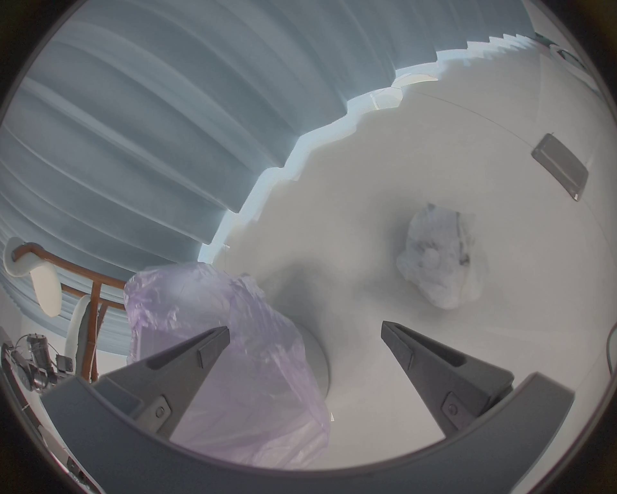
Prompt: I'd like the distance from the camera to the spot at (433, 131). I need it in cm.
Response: I'd estimate 24.6 cm.

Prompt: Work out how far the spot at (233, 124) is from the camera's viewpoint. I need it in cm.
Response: Looks like 34.3 cm.

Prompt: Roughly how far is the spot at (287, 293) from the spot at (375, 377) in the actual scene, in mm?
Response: Around 217 mm, point to point.

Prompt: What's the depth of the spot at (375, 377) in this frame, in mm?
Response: The camera is 181 mm from the spot at (375, 377).

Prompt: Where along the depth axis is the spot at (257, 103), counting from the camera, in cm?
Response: 35.4 cm from the camera.

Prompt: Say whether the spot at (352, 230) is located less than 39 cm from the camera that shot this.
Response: yes

